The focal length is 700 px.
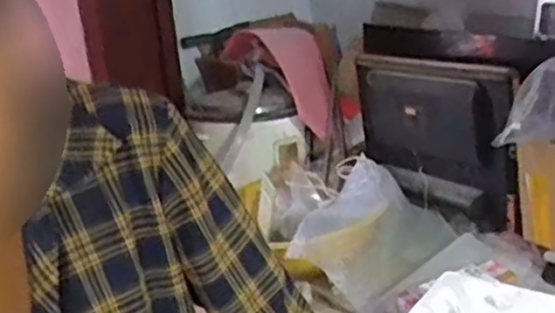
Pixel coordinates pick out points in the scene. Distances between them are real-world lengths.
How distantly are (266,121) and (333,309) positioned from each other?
51.2 centimetres

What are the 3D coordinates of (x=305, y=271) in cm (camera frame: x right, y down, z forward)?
(4.7, 19.1, 116.3)

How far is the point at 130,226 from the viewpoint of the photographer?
684mm

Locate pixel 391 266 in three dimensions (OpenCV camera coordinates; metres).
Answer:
(0.199, 0.192, 1.211)

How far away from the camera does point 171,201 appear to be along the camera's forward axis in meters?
0.705

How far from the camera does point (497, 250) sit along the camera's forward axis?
118.2 cm

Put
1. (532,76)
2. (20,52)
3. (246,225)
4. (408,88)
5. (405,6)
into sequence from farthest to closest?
1. (405,6)
2. (408,88)
3. (532,76)
4. (246,225)
5. (20,52)

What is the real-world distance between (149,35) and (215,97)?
426 millimetres

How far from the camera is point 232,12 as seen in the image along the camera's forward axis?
1.949 metres

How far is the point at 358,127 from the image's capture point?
61.98 inches

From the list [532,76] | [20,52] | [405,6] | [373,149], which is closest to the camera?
[20,52]

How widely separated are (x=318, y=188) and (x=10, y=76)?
0.817 m

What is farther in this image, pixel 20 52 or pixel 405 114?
pixel 405 114

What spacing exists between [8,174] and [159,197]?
137mm

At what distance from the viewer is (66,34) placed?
1463 millimetres

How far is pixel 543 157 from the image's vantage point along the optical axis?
1.079 m

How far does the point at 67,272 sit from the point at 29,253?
0.039m

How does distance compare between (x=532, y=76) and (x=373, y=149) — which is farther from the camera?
(x=373, y=149)

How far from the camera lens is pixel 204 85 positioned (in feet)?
6.606

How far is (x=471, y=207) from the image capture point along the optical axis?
1282 mm

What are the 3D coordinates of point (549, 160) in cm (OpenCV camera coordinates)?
(42.5, 0.6, 106.9)

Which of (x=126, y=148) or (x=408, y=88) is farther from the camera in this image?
(x=408, y=88)

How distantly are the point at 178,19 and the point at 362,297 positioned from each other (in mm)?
1092
